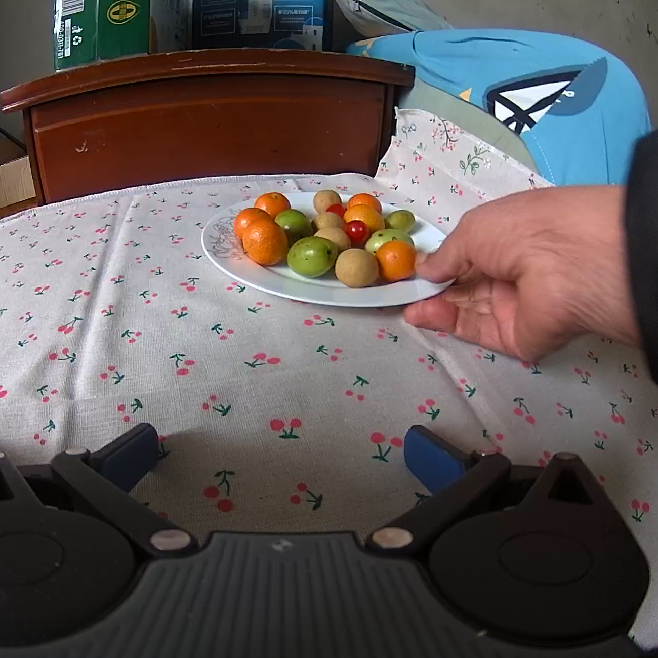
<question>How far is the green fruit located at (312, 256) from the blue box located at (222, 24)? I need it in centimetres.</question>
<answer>It comes to 55.1 cm.</answer>
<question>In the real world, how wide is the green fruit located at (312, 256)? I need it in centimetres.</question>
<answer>3.0 cm, roughly.</answer>
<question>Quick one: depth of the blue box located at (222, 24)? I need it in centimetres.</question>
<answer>Maybe 46.6 cm.</answer>
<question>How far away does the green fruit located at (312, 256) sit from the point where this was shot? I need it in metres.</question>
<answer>Close to 0.235 m.</answer>
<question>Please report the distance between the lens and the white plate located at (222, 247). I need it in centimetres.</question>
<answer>Estimated at 26.6 cm.</answer>
